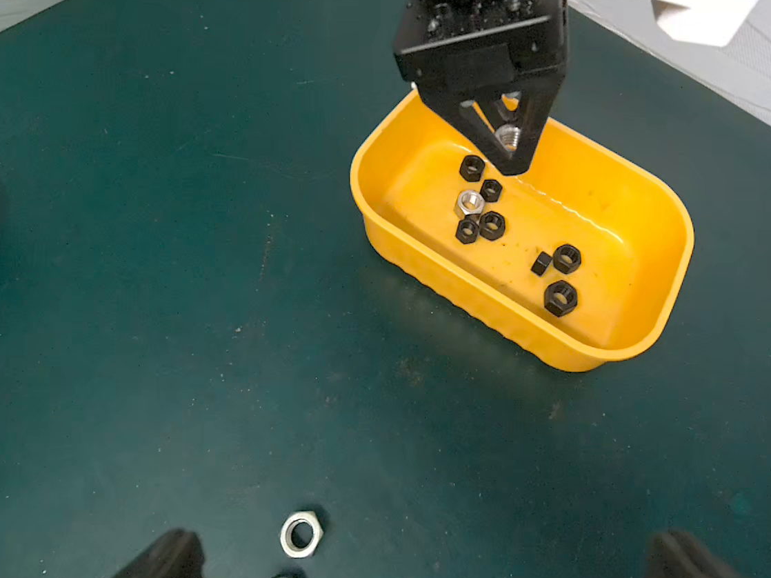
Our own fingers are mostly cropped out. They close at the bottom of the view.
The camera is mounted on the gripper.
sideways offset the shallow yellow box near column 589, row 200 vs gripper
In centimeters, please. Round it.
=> right: 15 centimetres
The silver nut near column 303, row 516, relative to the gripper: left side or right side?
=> left
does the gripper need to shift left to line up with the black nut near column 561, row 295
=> no
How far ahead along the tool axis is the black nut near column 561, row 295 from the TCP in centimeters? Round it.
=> 29 centimetres
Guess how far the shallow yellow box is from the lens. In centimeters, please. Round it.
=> 41 centimetres
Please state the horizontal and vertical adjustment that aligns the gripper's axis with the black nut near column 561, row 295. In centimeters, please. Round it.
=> right: 12 centimetres / down: 9 centimetres
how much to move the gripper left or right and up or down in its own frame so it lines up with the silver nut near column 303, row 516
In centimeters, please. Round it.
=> left: 7 centimetres / down: 16 centimetres
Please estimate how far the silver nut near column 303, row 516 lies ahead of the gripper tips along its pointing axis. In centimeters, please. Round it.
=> 14 centimetres
